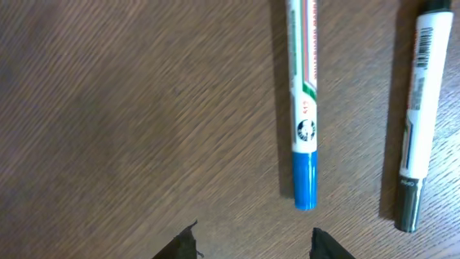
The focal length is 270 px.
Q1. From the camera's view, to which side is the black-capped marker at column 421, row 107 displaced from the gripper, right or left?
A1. Right

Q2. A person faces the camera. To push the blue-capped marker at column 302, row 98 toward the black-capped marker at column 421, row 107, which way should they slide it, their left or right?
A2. Left

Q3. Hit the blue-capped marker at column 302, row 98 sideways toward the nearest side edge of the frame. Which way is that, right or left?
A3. Right

